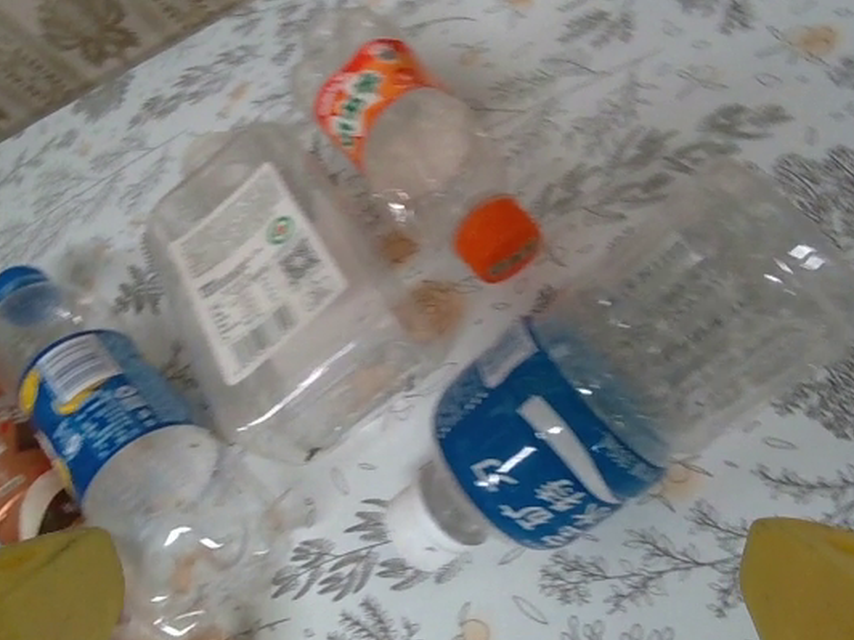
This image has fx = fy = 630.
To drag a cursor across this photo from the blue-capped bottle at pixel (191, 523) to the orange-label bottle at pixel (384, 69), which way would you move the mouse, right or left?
right
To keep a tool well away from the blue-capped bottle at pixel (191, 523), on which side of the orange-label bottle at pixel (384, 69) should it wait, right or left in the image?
right
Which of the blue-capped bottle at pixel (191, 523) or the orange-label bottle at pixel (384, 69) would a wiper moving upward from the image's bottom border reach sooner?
the blue-capped bottle
